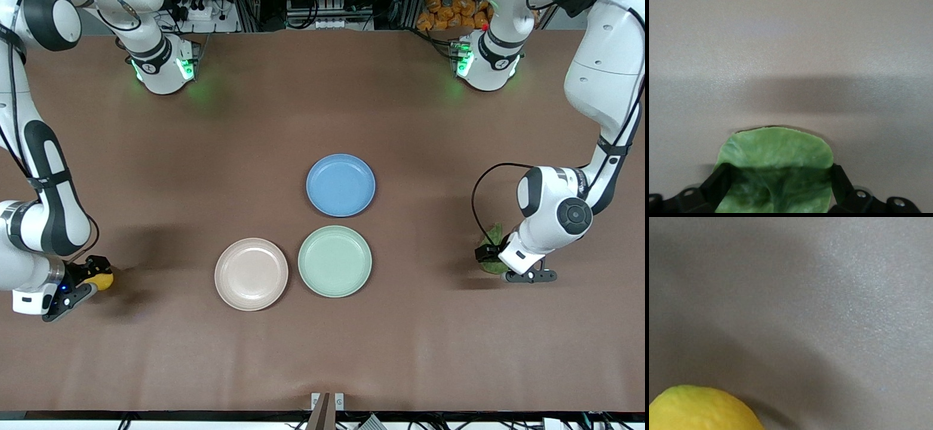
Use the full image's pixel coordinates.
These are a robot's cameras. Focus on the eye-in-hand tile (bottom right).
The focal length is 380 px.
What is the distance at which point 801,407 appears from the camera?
0.177 m

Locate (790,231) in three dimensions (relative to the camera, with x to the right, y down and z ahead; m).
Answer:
(0.000, -0.039, 0.163)

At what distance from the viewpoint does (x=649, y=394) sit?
17.1cm

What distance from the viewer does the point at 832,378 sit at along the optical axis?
0.575 feet

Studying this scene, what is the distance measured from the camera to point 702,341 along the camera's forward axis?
169mm

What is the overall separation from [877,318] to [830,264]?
0.031 m

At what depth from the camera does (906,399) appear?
0.587 ft

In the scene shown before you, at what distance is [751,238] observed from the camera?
0.163 metres

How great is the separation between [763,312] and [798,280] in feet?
0.068

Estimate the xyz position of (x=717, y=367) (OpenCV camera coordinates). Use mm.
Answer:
(-33, 20, 171)

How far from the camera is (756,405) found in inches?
6.91

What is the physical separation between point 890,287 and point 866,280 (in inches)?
0.42

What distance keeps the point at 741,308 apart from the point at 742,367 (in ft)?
0.089

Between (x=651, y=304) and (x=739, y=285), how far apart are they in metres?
0.040

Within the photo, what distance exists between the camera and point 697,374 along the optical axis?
0.562 ft

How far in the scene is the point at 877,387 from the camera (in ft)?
0.581

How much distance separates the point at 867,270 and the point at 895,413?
0.216 feet

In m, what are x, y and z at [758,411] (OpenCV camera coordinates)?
(-0.015, 0.040, 0.176)
